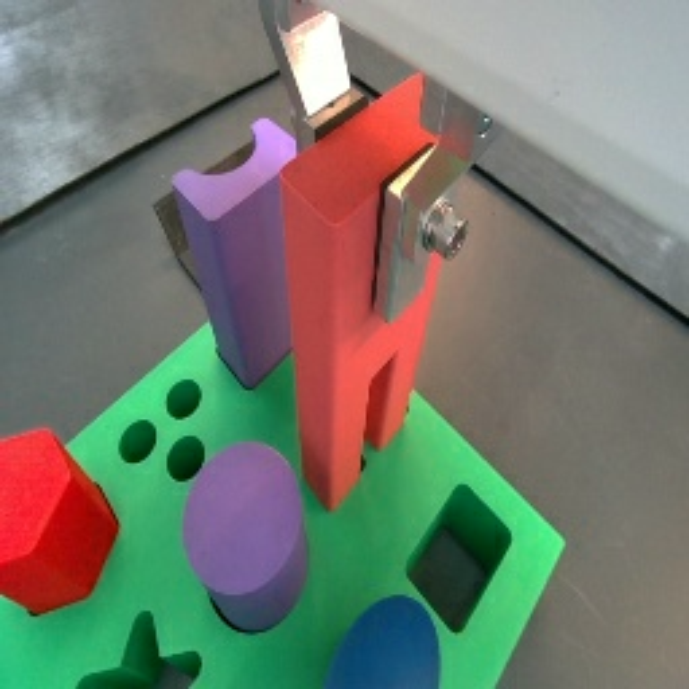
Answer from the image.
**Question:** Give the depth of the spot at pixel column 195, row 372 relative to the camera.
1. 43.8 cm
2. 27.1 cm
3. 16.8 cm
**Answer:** 2.

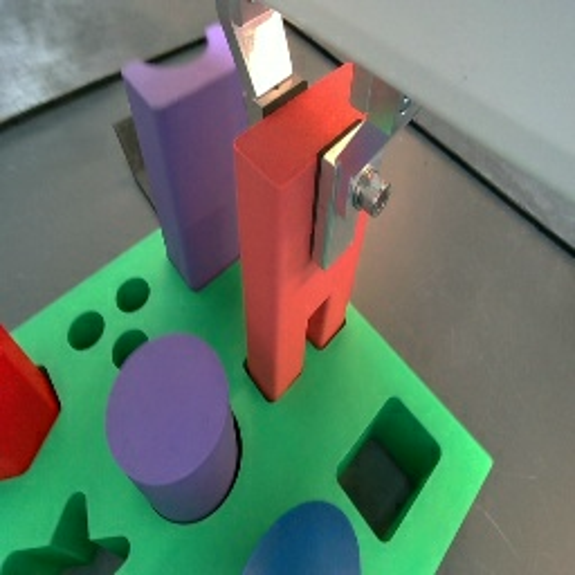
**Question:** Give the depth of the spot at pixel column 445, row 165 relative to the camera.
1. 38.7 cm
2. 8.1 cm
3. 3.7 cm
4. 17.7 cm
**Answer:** 1.

